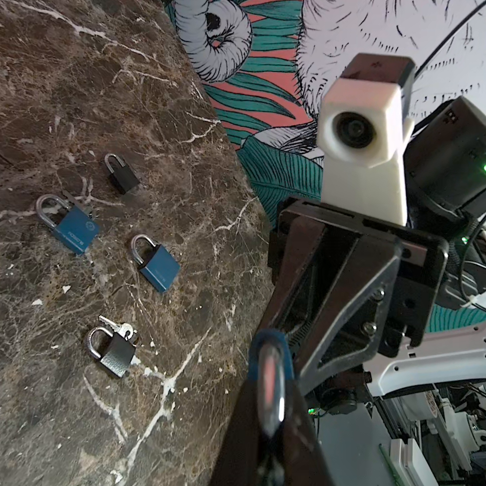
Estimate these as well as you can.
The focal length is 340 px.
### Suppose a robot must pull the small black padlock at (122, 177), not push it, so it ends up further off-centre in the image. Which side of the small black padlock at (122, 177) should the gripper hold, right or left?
left

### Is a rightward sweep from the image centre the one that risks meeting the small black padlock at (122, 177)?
no

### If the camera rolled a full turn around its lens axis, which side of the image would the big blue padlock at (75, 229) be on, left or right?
left

